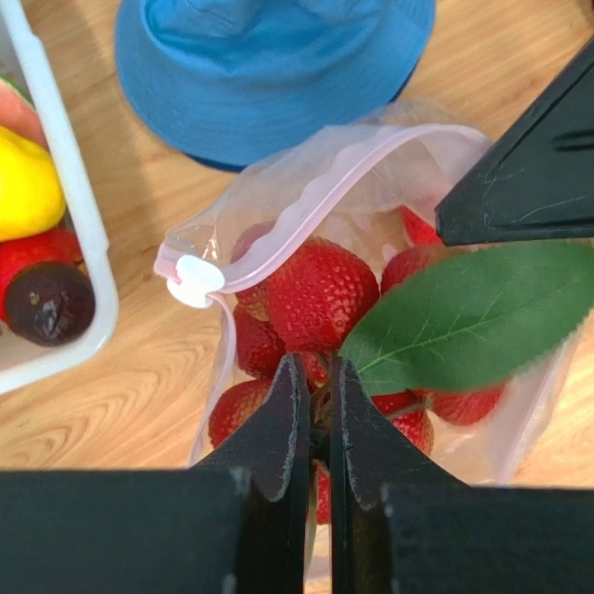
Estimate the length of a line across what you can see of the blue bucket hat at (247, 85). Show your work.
Physical span ≈ 21.8 cm
Opposite edges: (121, 85), (405, 85)
Span in the image = 405 − 121 = 284 px
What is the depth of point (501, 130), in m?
0.431
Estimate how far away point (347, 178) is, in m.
0.151
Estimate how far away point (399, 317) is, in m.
0.162
